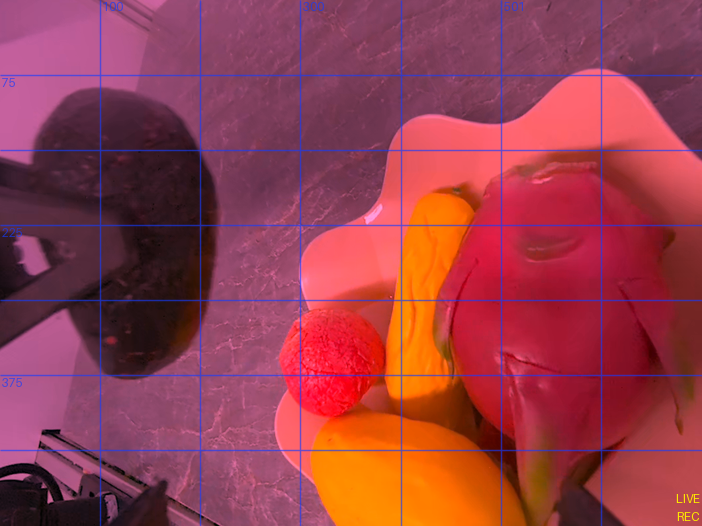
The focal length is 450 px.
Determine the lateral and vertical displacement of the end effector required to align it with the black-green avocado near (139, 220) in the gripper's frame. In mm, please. Aligning the claw with the black-green avocado near (139, 220) in the gripper's own frame takes 67 mm to the left and 36 mm up.
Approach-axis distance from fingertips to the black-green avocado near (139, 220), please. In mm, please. The approach-axis offset between the TCP and the black-green avocado near (139, 220) is 66 mm.
